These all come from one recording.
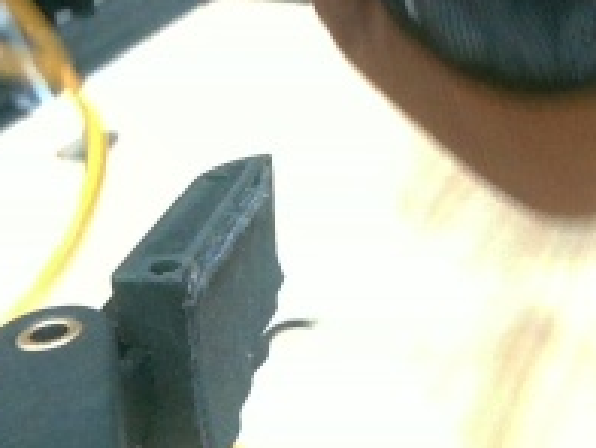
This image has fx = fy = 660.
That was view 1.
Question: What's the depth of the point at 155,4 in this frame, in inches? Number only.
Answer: 95.1

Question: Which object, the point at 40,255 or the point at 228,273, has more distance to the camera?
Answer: point at 40,255

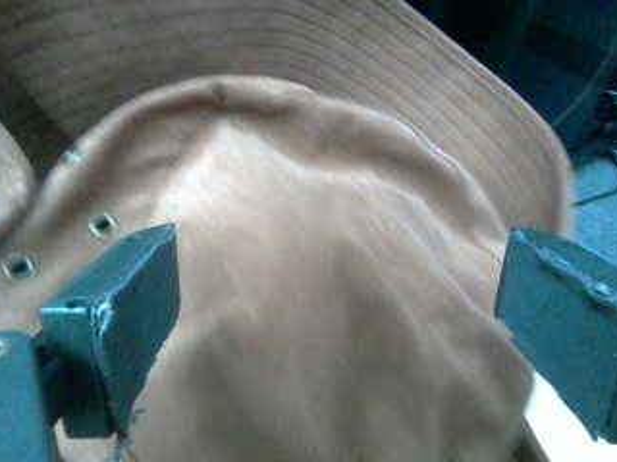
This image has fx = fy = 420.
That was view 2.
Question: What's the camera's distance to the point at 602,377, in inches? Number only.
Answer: 2.8

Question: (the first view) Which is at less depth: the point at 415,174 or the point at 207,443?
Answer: point at 207,443

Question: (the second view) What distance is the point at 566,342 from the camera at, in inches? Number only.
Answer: 3.1

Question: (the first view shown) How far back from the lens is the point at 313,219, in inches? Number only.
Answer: 15.7

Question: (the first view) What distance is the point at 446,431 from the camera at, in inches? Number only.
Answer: 10.9

